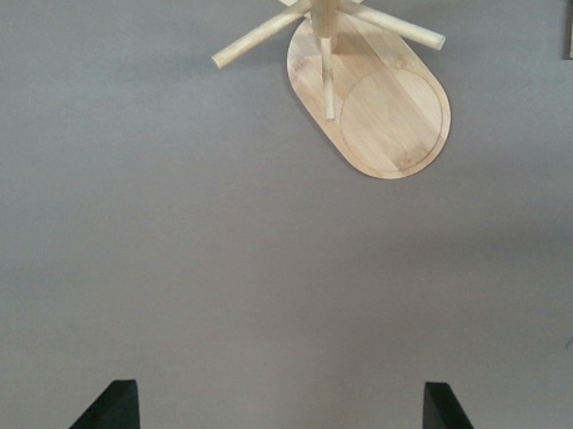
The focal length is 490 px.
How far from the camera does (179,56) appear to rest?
22.87 inches

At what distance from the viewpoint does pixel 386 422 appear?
655mm

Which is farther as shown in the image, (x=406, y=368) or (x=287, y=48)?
(x=406, y=368)

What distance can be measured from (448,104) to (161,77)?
1.124 ft

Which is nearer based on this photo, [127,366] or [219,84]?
[219,84]

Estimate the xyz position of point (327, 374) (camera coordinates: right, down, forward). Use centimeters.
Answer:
(5.6, 21.7, 64.7)

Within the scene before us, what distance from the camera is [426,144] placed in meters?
0.568

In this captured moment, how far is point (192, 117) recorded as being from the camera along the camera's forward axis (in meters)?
0.593

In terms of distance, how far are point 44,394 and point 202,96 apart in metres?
0.469

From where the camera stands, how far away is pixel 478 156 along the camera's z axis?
1.892 feet

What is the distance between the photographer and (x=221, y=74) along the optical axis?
1.907ft

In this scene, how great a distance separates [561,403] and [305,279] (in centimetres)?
39.1

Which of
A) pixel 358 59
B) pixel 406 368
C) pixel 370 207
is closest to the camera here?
pixel 358 59

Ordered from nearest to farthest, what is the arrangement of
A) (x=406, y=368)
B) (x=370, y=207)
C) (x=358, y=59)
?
1. (x=358, y=59)
2. (x=370, y=207)
3. (x=406, y=368)

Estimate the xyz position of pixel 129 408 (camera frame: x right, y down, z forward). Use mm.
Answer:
(-47, 58, 146)

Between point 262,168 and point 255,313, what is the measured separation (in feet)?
0.625

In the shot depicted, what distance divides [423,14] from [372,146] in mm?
160

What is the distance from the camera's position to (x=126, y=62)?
58.7 cm

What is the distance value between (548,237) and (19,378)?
0.733 meters

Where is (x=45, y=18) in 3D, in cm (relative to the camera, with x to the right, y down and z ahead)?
(-28.2, -23.0, 58.4)

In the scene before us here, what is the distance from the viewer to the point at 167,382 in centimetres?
66.6

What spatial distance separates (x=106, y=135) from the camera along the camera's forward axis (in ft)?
1.985

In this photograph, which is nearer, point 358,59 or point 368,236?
point 358,59
